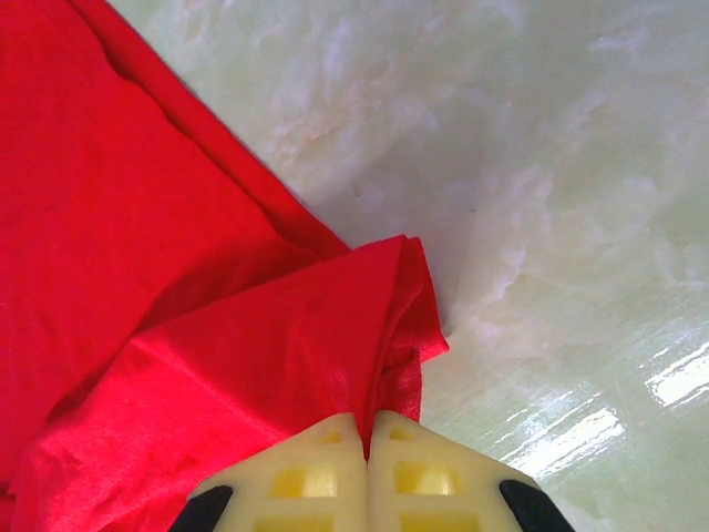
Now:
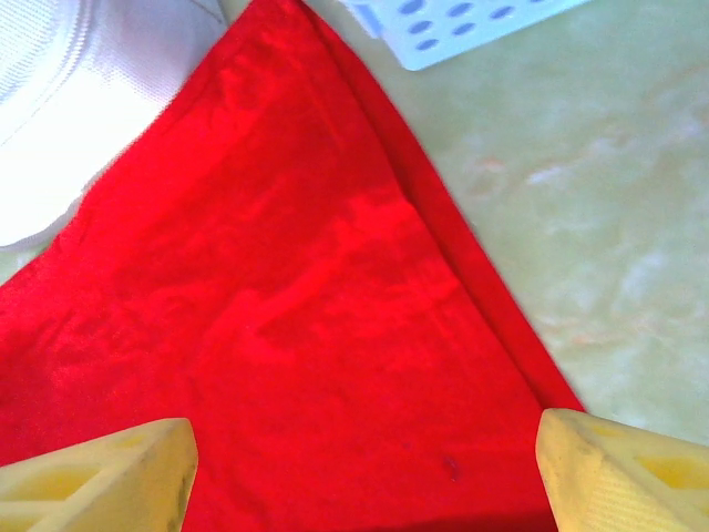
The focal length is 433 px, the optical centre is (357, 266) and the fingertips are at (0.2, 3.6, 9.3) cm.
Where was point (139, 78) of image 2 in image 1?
out of view
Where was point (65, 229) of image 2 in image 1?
out of view
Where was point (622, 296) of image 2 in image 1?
[328, 79]
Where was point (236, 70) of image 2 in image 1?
out of view
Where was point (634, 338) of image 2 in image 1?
[350, 115]
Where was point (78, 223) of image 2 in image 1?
out of view
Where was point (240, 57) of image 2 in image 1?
out of view
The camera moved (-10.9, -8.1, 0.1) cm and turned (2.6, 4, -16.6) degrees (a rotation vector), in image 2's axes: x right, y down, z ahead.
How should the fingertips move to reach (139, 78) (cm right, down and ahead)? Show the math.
Match in image 1: out of view, so can't triangulate
Depth by eye ≈ 17.7 cm
Right of the camera ≈ -9.1 cm
Down from the camera ≈ -7.8 cm
Offset = (right, down, depth) - fingertips = (-9.1, -7.8, 17.7) - (0.2, 3.6, 9.3) = (-9.3, -11.4, 8.4) cm
Is that point where the fingertips would close? no
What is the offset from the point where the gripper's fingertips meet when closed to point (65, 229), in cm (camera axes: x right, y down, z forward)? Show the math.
Match in image 1: out of view, so can't triangulate
Depth by eye ≈ 25.9 cm
Right of the camera ≈ -17.7 cm
Down from the camera ≈ -2.2 cm
Offset = (right, down, depth) - fingertips = (-17.7, -2.2, 25.9) - (0.2, 3.6, 9.3) = (-17.9, -5.8, 16.6) cm
Is that point where the fingertips would close? no
